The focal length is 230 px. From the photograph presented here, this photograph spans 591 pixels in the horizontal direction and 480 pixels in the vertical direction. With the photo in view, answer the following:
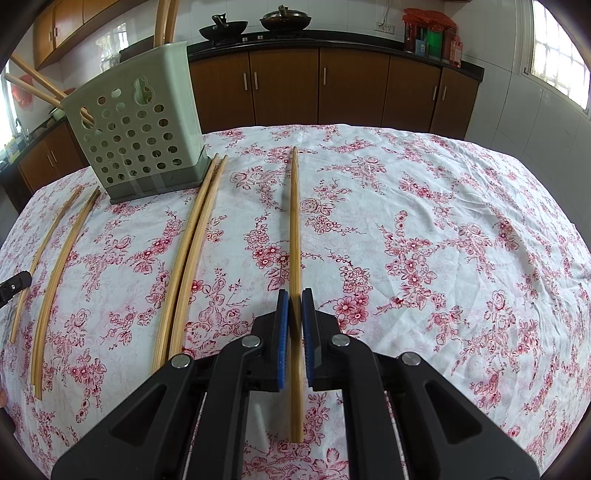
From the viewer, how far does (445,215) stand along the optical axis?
0.181 metres

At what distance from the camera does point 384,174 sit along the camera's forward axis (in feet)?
0.726

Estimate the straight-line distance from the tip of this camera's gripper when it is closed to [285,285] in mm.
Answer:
14

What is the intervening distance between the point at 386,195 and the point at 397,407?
182 millimetres

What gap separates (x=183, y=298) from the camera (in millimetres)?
127

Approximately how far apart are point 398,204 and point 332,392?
0.163 m

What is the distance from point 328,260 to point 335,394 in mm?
86

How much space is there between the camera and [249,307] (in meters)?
0.129

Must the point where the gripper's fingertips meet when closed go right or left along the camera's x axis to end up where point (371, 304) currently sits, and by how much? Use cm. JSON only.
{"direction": "right", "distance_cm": 4.4}

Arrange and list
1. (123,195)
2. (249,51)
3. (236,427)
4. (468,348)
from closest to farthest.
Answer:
1. (236,427)
2. (468,348)
3. (123,195)
4. (249,51)

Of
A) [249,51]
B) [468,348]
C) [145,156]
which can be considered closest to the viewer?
[468,348]

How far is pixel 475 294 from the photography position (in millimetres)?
124

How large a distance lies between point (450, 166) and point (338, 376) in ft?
0.977

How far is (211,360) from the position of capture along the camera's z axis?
69 mm

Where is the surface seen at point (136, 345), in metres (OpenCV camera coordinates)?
(-0.101, 0.067, 0.107)

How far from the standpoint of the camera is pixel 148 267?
0.481 feet

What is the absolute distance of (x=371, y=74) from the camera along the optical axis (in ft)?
3.280

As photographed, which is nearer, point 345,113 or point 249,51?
point 249,51

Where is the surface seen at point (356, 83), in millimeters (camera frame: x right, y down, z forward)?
(353, -898, 1053)

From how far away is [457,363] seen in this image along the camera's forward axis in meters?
0.096

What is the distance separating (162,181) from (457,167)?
1.190 feet

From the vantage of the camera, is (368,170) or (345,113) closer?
(368,170)

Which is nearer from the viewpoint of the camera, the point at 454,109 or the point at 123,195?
the point at 123,195

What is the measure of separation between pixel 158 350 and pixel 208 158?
0.204m

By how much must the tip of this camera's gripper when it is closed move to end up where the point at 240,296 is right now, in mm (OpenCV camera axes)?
(-34, -2, 4)

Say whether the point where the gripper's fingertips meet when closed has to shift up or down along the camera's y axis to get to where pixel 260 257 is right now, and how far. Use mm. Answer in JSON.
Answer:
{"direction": "up", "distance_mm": 25}

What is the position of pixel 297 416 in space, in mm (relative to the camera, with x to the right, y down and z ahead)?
(1, 86, 87)
